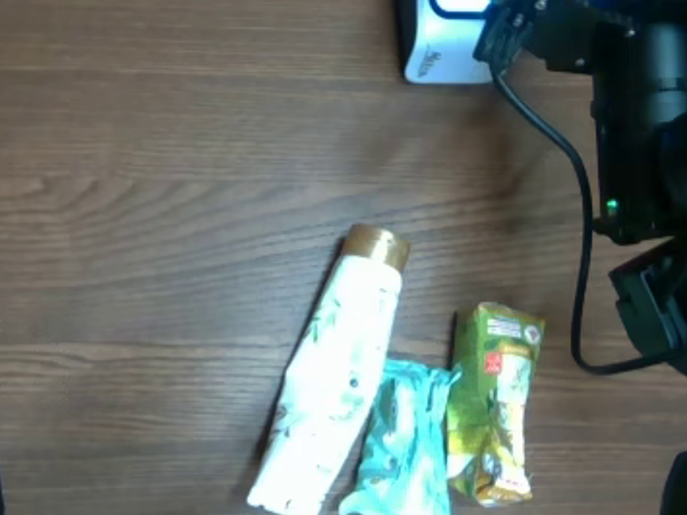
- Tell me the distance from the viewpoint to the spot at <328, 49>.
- 52.6 centimetres
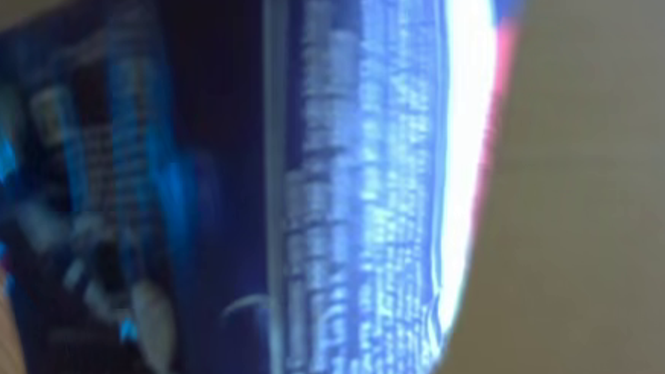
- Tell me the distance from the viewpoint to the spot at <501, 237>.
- 28.8 centimetres
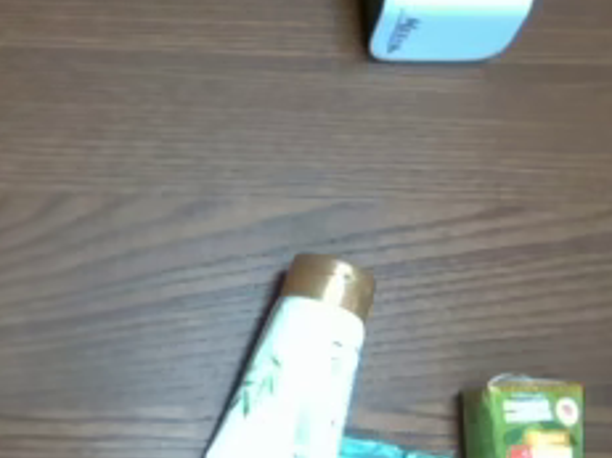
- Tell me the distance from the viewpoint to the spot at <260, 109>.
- 51.9 centimetres
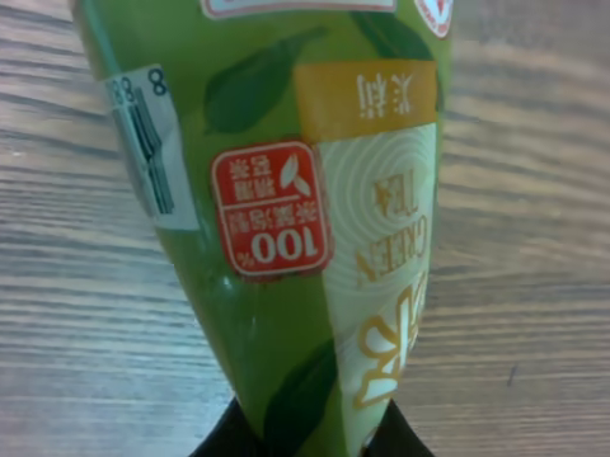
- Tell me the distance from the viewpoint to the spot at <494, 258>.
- 14.5 centimetres
